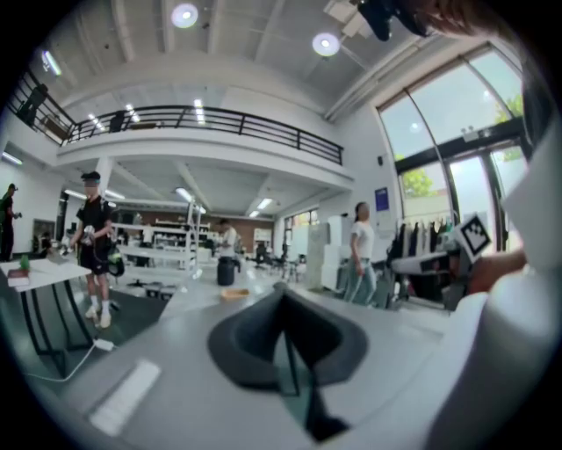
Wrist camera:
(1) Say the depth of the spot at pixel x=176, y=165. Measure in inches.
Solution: ~83.7 inches
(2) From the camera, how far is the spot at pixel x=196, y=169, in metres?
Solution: ~2.643 metres
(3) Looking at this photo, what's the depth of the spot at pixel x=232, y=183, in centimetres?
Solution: ~347.9 centimetres
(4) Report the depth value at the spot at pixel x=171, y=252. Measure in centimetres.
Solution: ~199.6 centimetres
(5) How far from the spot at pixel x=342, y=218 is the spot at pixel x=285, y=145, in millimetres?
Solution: ~2044 millimetres
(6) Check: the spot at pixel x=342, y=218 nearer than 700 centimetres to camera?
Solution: yes
